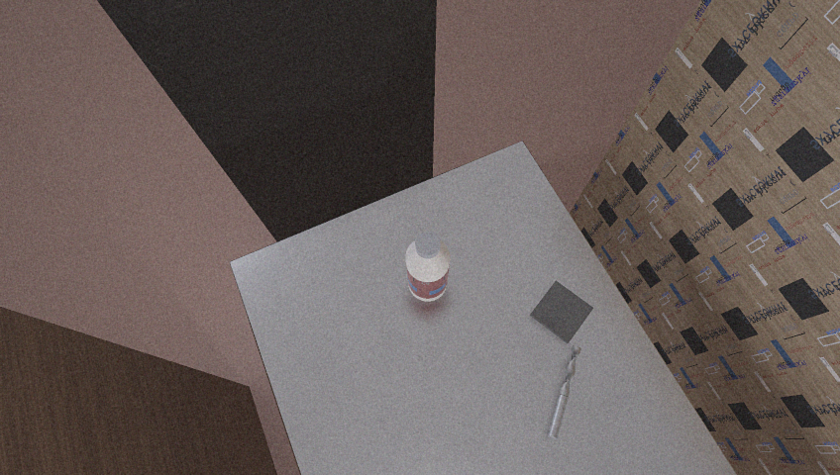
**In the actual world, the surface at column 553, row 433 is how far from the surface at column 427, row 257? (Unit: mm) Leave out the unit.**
286

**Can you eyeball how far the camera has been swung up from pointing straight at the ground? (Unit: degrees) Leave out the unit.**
22

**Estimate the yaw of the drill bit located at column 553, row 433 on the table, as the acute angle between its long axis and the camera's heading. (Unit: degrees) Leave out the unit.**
23

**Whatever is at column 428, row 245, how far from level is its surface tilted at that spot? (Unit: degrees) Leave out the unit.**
0

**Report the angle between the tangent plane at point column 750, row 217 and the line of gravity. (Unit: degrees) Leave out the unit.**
0

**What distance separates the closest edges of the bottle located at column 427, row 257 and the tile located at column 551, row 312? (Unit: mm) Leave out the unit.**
125

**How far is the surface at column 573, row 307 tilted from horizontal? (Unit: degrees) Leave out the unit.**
0

